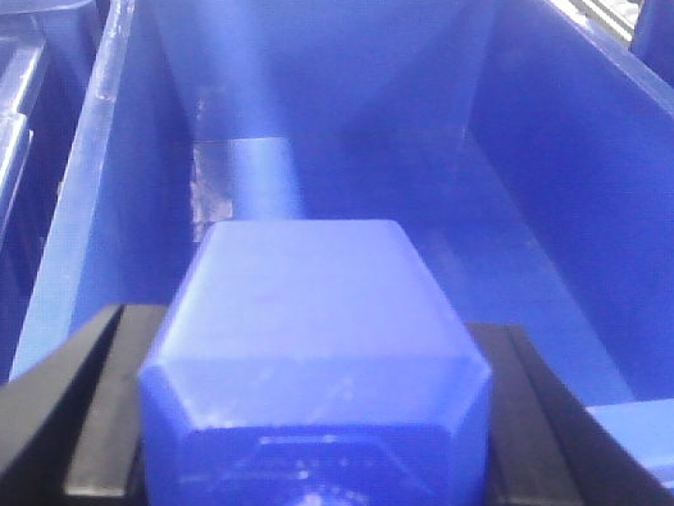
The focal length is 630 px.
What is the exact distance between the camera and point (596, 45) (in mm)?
437

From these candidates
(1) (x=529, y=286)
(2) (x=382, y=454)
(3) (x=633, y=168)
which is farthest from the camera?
(1) (x=529, y=286)

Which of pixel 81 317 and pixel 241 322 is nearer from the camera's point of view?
pixel 241 322

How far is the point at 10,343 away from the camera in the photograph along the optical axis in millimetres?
315

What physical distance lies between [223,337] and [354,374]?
0.061 ft

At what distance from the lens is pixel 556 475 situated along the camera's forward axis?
0.257 ft

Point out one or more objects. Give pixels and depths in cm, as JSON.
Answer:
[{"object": "large blue bin", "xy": [546, 174], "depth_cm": 50.6}]

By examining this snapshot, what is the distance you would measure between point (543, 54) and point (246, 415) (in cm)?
49.5

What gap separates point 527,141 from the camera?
534 millimetres

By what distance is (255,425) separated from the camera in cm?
6.7

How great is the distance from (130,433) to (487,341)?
2.26 inches

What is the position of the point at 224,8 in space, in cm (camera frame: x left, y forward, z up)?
(9.7, 53.8, 21.2)

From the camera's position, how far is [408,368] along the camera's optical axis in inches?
3.04

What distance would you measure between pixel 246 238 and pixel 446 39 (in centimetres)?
52.9

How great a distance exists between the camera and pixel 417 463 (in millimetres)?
71

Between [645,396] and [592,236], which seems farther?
[592,236]

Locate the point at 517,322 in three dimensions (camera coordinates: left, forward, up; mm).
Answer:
(-127, 461, -49)

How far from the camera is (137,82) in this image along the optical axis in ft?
1.43
